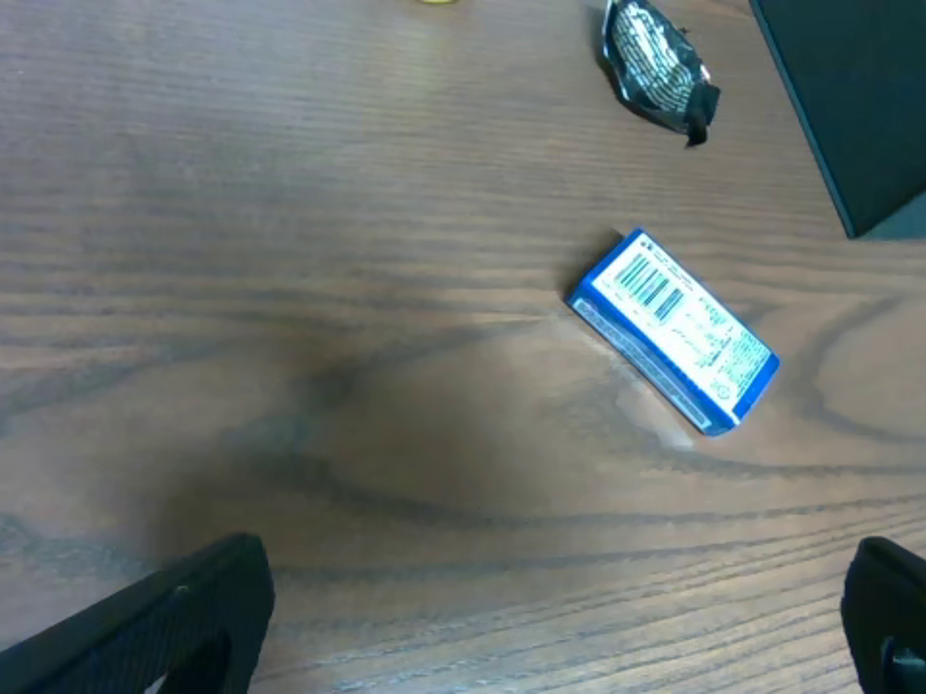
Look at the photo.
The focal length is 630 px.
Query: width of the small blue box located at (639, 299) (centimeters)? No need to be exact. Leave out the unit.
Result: 4
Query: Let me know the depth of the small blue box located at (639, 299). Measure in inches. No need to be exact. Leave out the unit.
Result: 9
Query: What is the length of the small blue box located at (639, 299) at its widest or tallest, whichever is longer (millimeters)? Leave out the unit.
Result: 75
